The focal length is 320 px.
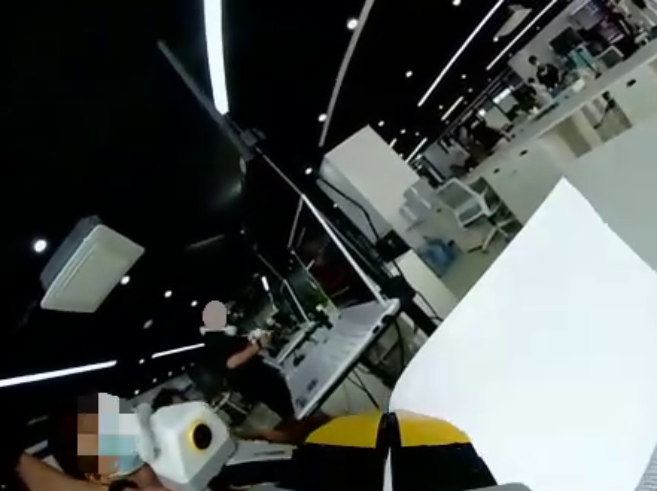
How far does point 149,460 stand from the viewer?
0.179 metres

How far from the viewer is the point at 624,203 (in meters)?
0.336

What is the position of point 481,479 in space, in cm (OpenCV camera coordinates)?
(3.5, 5.7, 5.3)

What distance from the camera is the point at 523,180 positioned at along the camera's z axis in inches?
88.95

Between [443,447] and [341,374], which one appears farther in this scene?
[341,374]

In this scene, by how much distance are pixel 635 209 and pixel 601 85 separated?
2173 millimetres

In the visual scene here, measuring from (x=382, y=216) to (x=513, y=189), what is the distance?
6.912ft

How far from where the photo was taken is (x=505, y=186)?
2503 mm

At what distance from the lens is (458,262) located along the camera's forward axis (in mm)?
3639

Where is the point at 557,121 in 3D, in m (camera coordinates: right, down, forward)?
(1.686, -1.025, 1.803)

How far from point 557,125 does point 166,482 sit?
3.089 meters

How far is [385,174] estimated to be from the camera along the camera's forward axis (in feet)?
14.984

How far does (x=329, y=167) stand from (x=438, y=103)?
8.074ft

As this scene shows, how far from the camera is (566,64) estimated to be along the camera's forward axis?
3.400 metres

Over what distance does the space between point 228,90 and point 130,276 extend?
7.448 ft

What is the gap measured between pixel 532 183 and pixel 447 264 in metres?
1.776

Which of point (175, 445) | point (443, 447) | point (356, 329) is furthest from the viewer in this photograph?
point (356, 329)

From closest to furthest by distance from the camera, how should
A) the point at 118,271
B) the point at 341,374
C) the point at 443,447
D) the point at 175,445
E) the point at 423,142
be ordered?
the point at 443,447 < the point at 175,445 < the point at 341,374 < the point at 118,271 < the point at 423,142

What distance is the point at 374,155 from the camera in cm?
470.7

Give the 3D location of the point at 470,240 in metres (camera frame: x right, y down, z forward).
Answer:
(1.610, -0.082, 3.346)

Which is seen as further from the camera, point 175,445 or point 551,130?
point 551,130

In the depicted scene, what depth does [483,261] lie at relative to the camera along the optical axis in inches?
117.30

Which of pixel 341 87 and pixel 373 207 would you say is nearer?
pixel 341 87
